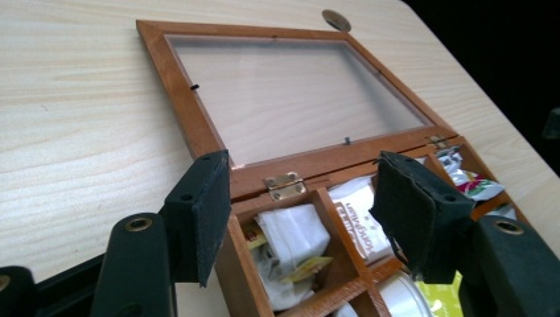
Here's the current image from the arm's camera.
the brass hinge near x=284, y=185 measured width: 1.5cm
